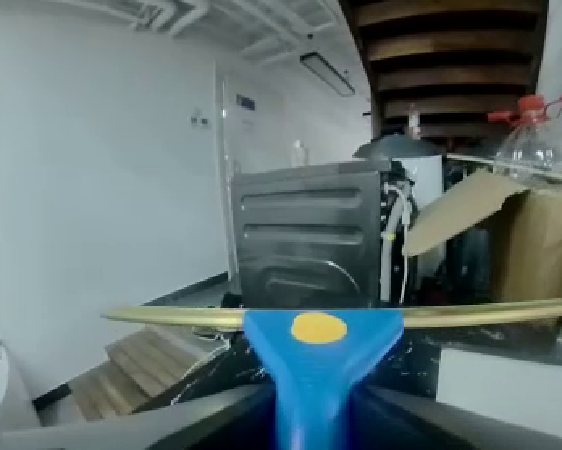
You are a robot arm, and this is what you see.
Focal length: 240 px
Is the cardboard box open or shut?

Open, with a flap sticking out

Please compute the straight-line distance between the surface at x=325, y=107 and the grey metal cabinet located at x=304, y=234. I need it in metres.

3.90

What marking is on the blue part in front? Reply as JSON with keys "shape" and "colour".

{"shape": "oval", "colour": "yellow"}

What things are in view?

A grey metal appliance or cabinet, a cardboard box, plastic bottles, wooden stairs, a door, a ceiling light and a blue gripper part.

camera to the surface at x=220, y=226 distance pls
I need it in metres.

2.44

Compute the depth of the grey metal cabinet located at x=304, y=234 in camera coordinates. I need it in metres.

0.70

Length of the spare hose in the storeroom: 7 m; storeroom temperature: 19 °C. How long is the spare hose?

7 m

